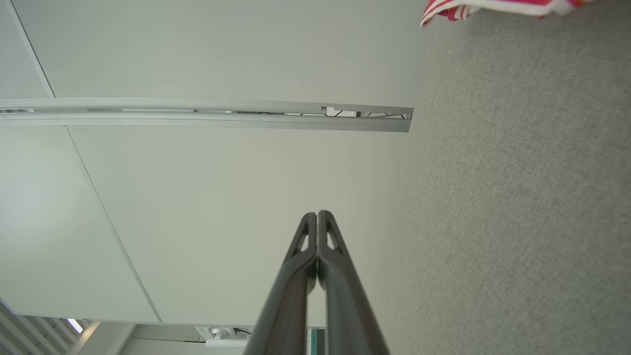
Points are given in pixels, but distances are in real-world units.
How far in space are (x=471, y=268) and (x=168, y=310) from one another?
135.7cm

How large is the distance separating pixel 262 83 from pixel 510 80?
602 millimetres

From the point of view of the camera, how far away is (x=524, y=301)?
0.155 metres

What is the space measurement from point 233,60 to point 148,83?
256 mm

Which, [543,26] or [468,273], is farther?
[468,273]

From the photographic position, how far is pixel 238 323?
1.186m

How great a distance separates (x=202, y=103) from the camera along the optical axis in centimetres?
68.3

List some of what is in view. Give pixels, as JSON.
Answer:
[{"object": "garment", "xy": [498, 6]}]

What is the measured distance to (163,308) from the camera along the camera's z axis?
114.7 centimetres

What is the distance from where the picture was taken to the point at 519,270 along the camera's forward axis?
159mm

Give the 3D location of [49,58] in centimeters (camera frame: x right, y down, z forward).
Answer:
(-74.1, -38.4, 63.0)

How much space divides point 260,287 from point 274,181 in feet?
1.745

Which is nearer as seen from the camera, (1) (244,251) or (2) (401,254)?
(2) (401,254)

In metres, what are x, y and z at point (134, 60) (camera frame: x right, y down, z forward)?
(-0.485, -0.364, 0.634)

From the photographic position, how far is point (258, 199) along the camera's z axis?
835 mm

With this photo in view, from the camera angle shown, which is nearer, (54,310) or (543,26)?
(543,26)

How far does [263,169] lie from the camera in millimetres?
777

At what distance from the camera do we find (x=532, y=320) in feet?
0.485
